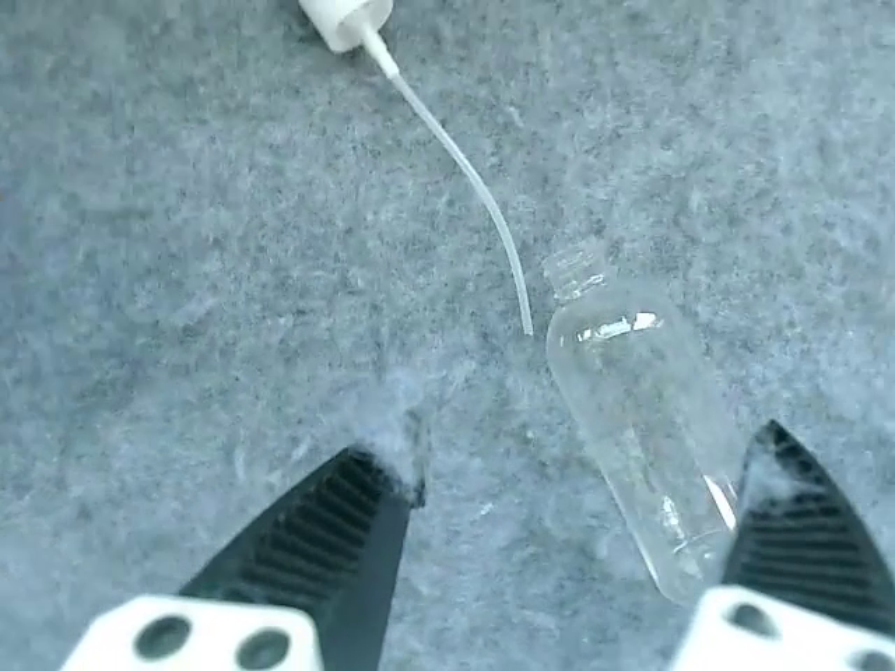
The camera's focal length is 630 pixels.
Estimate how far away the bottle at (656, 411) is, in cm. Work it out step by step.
True span ≈ 4.9 cm
Edges: (584, 447), (711, 385)
Apparent span = √((711 − 584)² + (447 − 385)²) = 141 px
Depth = focal length × true span / apparent span = 630 × 4.9 / 141 = 21.9 cm
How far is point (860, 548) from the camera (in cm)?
8.5
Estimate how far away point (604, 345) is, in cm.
21.0
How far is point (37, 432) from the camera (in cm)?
19.0
